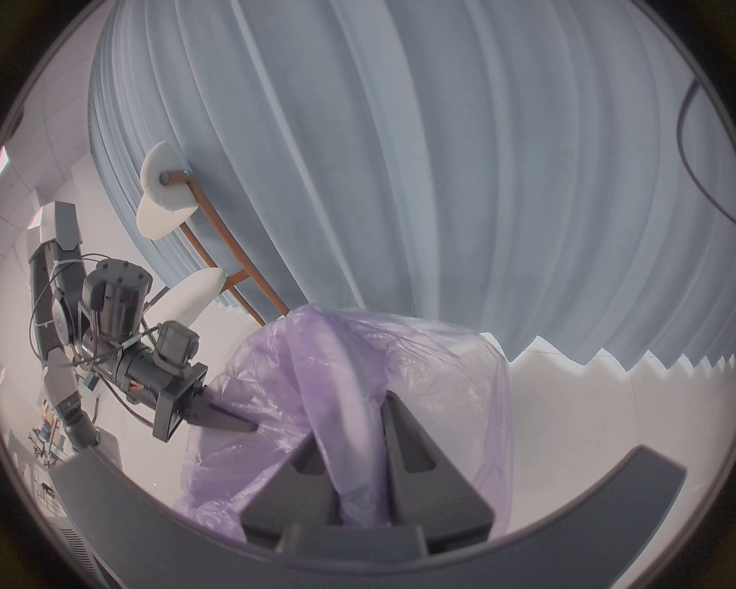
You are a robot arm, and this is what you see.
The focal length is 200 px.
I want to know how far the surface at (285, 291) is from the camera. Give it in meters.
The camera is 0.699 meters from the surface at (285, 291).

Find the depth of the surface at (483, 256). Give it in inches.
Around 14.5 inches.

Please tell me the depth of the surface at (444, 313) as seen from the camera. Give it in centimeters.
42.4 centimeters from the camera.

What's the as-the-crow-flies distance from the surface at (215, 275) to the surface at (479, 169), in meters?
~0.644 meters

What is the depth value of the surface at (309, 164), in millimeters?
Maybe 307 millimeters.

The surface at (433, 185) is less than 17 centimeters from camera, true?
No

